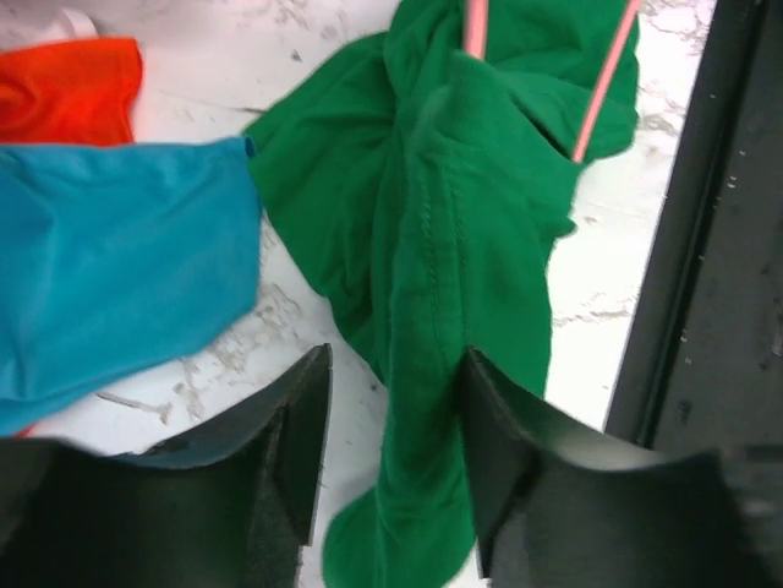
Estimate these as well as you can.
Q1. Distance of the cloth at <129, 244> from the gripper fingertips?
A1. 0.30 metres

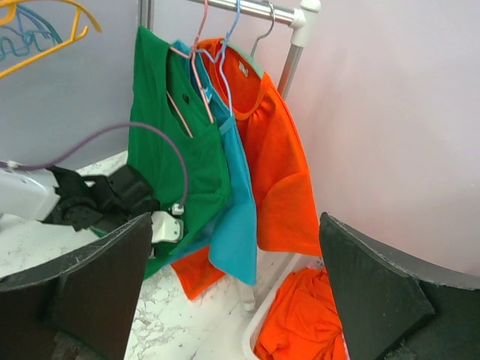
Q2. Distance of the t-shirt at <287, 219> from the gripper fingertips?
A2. 0.30 metres

